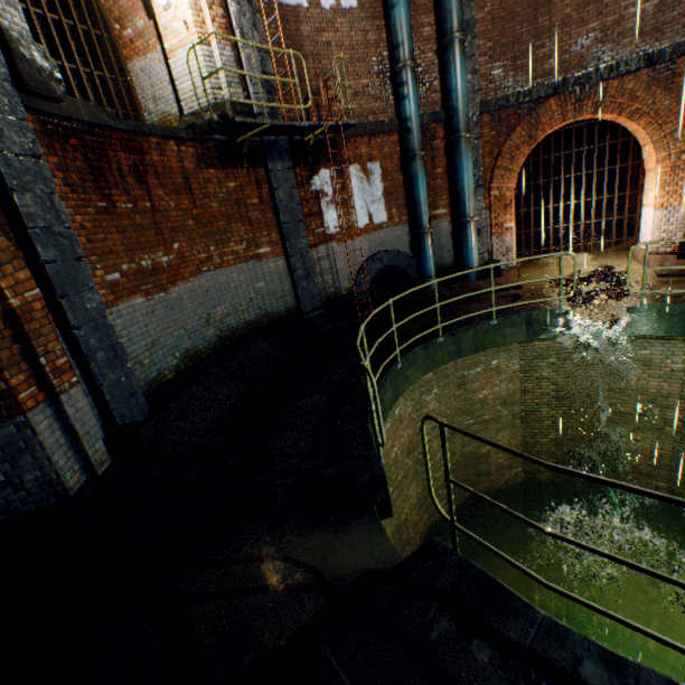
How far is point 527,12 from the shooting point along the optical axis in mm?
8952

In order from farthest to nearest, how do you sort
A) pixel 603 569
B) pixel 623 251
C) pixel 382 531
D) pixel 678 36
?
pixel 623 251, pixel 603 569, pixel 678 36, pixel 382 531

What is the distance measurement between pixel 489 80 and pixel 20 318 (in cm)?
1144

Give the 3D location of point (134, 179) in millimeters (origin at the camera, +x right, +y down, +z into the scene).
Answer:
(-3401, -2667, 5878)

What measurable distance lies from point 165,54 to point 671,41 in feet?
37.2

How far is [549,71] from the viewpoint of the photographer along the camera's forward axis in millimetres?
9217

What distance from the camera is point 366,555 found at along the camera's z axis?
354cm

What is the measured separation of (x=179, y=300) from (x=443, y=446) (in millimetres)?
5654

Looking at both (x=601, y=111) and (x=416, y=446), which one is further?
(x=601, y=111)

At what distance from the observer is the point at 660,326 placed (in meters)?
7.29

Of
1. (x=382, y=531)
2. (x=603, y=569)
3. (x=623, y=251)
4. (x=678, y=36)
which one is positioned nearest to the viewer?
(x=382, y=531)

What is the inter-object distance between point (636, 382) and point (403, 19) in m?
10.0

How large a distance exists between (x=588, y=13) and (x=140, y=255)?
11487 mm

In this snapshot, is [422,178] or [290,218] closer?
[290,218]

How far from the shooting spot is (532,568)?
11052 millimetres

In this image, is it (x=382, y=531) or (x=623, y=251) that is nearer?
(x=382, y=531)

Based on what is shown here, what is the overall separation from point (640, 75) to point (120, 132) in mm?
11360

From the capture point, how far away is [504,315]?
8.20 metres

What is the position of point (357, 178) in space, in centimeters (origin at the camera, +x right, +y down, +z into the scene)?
(41, -445, 979)

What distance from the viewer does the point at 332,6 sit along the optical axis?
8.60m

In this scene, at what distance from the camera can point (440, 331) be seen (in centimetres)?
765

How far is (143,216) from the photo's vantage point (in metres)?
5.99

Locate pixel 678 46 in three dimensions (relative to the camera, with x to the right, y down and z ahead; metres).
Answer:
(7.42, -6.52, 8.01)
